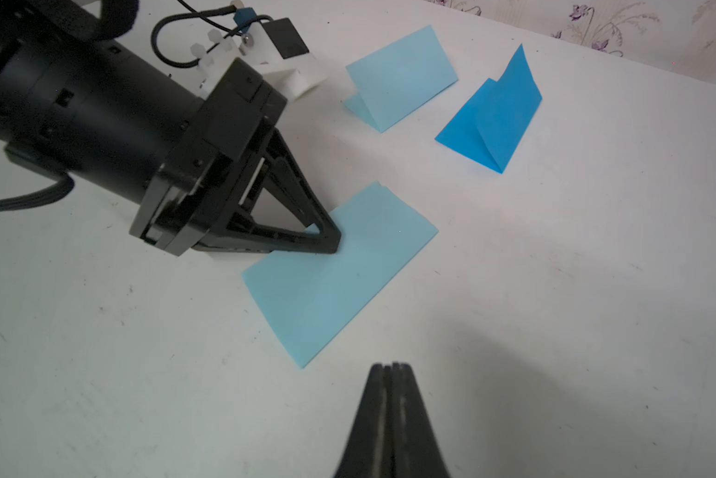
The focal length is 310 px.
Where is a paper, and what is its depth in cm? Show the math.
Position in the image: (312, 290)
Opposite edges: (269, 323), (396, 196)
Size in the image = √((396 - 269)² + (323 - 196)²) = 180 px
Real size ≈ 11.9 cm
Depth = focal length × real size / size in the image = 310 × 11.9 / 180 = 20.5 cm
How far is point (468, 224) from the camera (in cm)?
22.8
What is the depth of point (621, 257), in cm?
21.6
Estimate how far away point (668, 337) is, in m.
0.185
